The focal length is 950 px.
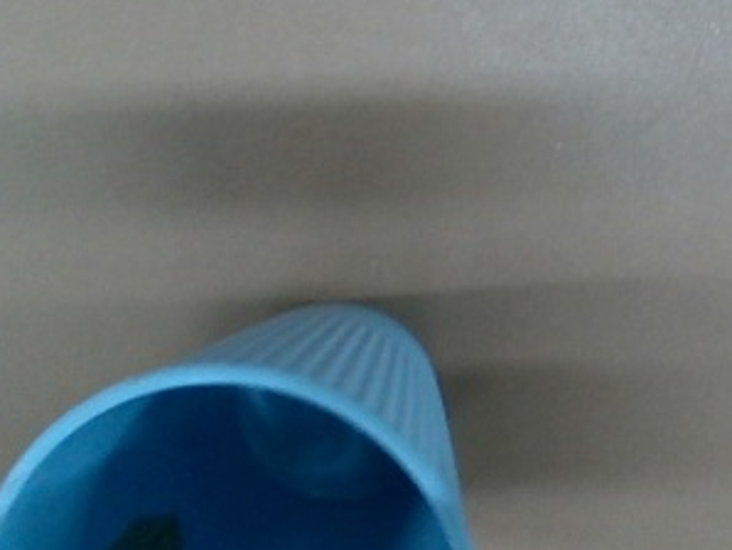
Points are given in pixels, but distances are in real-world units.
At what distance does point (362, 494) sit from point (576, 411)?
6.1 centimetres

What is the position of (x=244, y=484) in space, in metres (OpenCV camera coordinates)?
(-0.029, 0.052, 0.252)

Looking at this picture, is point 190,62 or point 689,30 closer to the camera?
point 689,30

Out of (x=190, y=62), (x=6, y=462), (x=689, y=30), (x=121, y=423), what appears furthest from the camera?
(x=6, y=462)

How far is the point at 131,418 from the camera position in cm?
20.2

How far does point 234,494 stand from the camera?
0.812ft

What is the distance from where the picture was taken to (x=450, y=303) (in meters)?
0.252

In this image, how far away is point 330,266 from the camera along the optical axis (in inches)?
10.04

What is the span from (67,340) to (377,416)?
0.452 feet

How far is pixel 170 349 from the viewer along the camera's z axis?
10.47 inches

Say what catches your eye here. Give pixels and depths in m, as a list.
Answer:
- cup [288,534]: 0.247 m

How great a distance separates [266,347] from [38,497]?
45 mm

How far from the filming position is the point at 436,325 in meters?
0.254

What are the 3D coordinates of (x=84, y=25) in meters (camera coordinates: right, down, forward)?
(-0.071, -0.064, 0.251)

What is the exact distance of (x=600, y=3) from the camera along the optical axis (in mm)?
230

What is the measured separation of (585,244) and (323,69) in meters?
0.081

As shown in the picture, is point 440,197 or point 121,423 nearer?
point 121,423

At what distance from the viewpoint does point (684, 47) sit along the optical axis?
0.229m
